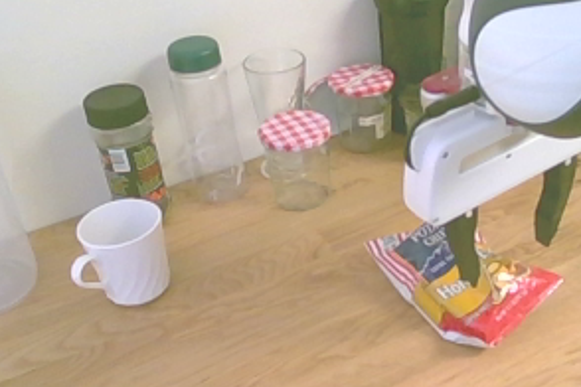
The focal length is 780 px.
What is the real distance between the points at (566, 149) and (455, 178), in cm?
11.7
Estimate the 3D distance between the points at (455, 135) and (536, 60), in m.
0.157
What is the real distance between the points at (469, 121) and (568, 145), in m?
0.114
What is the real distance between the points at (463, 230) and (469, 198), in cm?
4.2
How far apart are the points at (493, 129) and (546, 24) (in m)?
0.182
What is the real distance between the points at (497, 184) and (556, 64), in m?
0.218
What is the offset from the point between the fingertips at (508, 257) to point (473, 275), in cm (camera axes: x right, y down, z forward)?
-3.7, 1.5, -3.2
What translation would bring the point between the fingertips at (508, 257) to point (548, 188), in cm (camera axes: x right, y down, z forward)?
2.9, -6.1, -2.5
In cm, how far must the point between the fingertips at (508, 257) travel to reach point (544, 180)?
7.7
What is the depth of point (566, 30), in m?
0.391
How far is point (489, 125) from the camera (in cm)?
57.2
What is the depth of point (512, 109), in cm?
43.5
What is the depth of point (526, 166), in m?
0.622
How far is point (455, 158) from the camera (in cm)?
57.1
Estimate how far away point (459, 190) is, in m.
0.592
